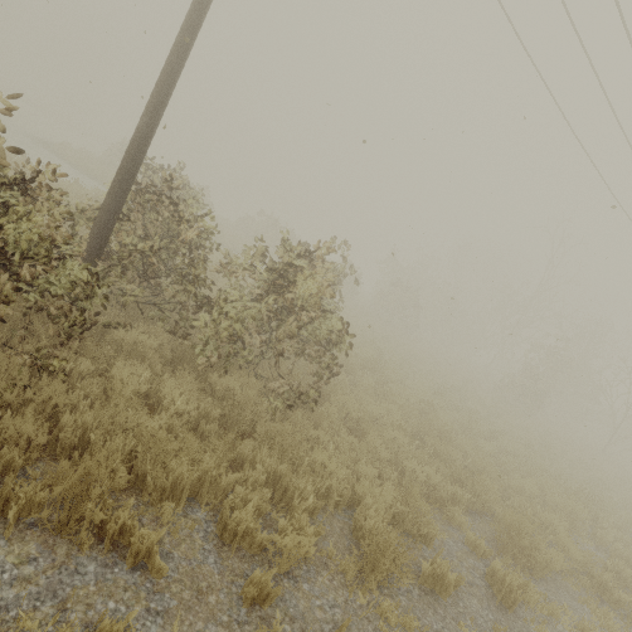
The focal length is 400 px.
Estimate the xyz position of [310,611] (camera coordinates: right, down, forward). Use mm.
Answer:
(-45, 2653, 3700)

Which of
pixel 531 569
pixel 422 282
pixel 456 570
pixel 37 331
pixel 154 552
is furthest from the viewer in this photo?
pixel 422 282

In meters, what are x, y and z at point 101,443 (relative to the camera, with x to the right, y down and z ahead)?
(-2.03, 1.21, 3.87)

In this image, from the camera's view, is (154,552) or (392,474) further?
(392,474)

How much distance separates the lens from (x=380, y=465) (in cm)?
697

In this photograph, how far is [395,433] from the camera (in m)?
7.98

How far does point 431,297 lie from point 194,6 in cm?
3286

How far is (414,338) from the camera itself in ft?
89.9

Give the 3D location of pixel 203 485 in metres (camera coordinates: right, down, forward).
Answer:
(-1.17, 1.77, 4.28)

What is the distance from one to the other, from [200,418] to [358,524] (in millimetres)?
2476

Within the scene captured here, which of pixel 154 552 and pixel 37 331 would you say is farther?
pixel 37 331

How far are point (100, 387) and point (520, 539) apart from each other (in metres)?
6.47

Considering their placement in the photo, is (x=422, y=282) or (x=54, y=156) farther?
(x=422, y=282)

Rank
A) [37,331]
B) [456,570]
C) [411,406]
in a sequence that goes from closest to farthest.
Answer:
[37,331], [456,570], [411,406]

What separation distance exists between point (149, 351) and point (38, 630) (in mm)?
3748

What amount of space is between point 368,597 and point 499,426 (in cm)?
1293

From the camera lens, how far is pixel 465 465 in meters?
10.1

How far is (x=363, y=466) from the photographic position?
6200 millimetres

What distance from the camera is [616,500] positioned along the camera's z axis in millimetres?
13854

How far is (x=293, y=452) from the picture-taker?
547cm

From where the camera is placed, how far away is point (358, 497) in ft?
18.2

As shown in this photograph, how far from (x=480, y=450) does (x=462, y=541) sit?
4760 millimetres
